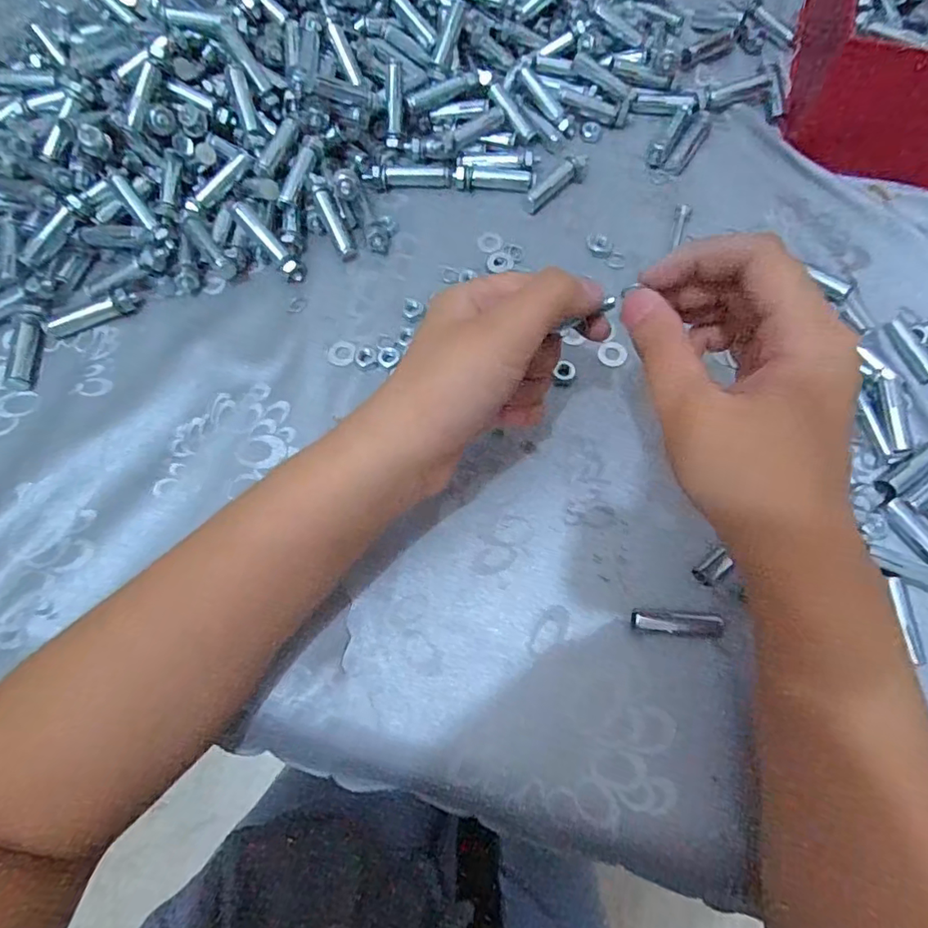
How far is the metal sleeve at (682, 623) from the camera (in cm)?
25.5
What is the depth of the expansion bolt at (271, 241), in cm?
33.0
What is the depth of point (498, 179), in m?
0.353
